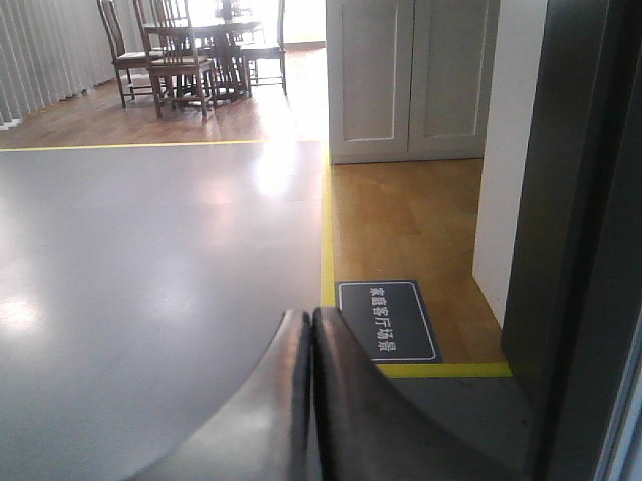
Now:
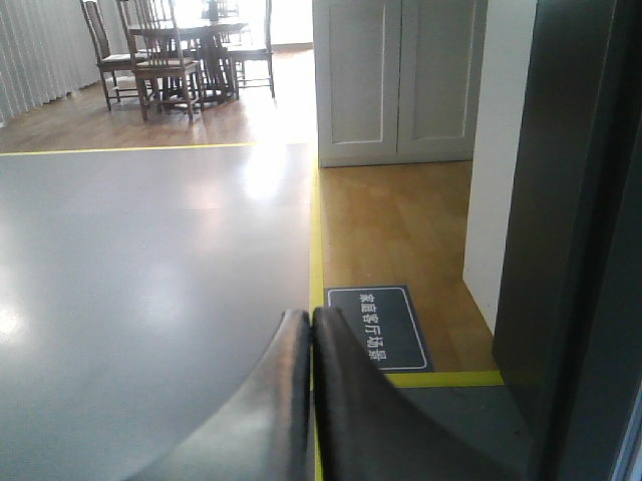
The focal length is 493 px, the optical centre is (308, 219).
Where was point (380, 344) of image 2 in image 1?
[390, 335]
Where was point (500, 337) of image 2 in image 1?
[508, 330]
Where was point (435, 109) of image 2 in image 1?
[447, 108]
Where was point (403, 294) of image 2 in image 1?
[413, 287]
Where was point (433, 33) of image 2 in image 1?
[446, 32]
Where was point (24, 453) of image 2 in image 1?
[46, 434]
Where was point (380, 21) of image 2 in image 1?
[393, 20]
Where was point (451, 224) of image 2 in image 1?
[461, 221]
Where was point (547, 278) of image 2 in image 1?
[554, 270]
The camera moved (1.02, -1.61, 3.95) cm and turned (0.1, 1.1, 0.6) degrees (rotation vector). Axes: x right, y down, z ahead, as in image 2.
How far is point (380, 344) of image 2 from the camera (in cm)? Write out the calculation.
In image 1: (390, 335)
Lens distortion: small
With the camera's turn undone = (390, 335) rotated by (-0.1, -1.1, -0.6) degrees = (382, 335)
Parallax in y = 335 - 344 = -9 px, too small to triangulate
Estimated depth ~ 150.2 cm
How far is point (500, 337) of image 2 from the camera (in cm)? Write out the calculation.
In image 1: (508, 330)
Lens distortion: small
With the camera's turn undone = (508, 330) rotated by (-0.1, -1.1, -0.6) degrees = (498, 328)
Parallax in y = 328 - 337 = -9 px, too small to triangulate
Estimated depth ~ 133.3 cm
